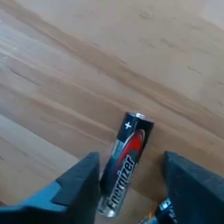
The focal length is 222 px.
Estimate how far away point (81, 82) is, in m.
0.109
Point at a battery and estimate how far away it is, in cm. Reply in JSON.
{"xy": [122, 165], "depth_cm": 10.2}
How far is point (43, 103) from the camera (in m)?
0.112
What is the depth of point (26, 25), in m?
0.109
